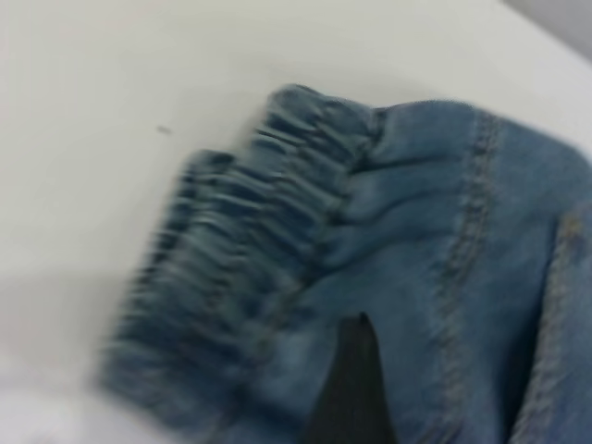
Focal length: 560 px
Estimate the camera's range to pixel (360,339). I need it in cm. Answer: About 11.7 cm.
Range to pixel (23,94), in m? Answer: It's about 0.301 m away.
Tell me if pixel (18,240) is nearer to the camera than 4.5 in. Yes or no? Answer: no
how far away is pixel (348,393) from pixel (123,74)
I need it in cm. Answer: 28.4 cm or so.
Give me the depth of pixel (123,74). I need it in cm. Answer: It's roughly 32.9 cm from the lens.
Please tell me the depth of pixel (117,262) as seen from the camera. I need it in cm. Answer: Estimated at 29.4 cm.
